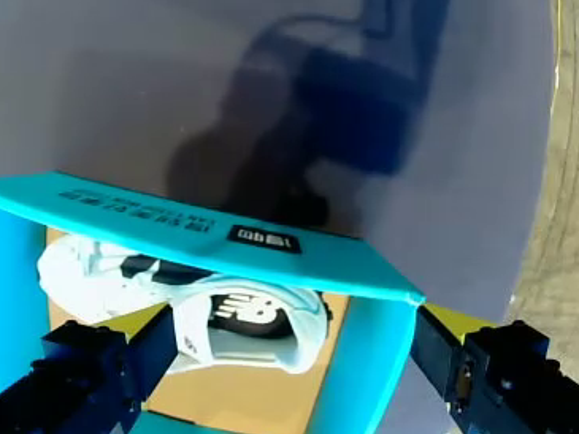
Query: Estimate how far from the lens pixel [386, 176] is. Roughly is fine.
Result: approximately 33 centimetres
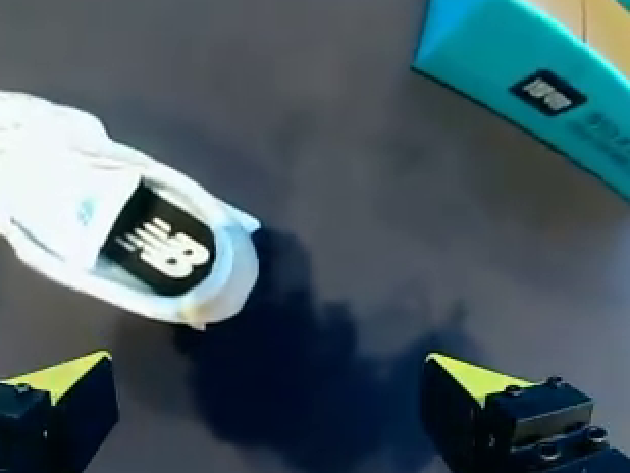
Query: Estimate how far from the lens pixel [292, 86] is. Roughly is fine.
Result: approximately 34 centimetres
